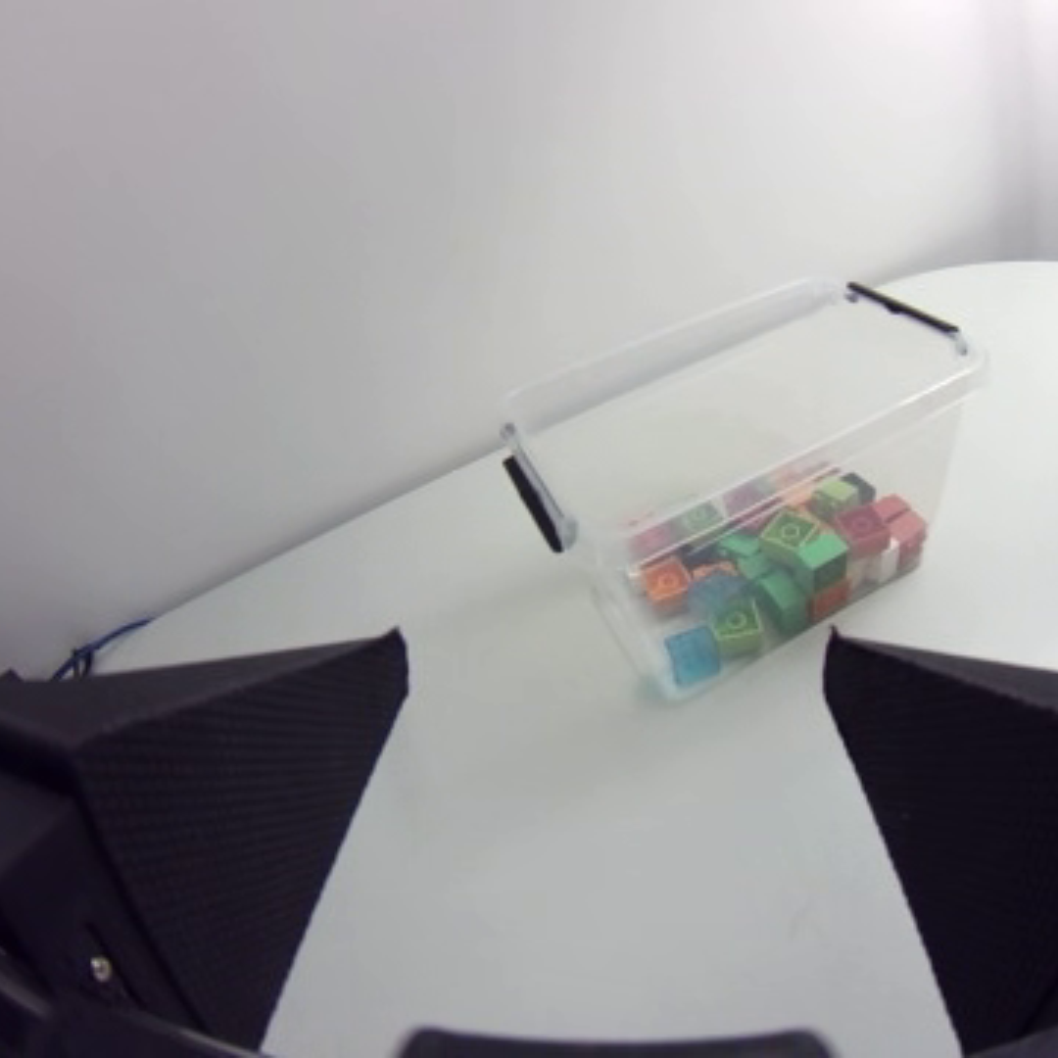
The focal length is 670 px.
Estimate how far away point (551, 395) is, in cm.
44.9
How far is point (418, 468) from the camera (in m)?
0.718
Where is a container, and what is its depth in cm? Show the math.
Location: (730, 456)
Edges: (695, 321), (847, 603)
Size in the image = √((847 − 695)² + (603 − 321)²) = 320 px
Physical size ≈ 23.0 cm
Distance from the camera = focal length × physical size ÷ size in the image = 670 × 23.0 ÷ 320 = 48.2 cm
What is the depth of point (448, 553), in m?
0.607
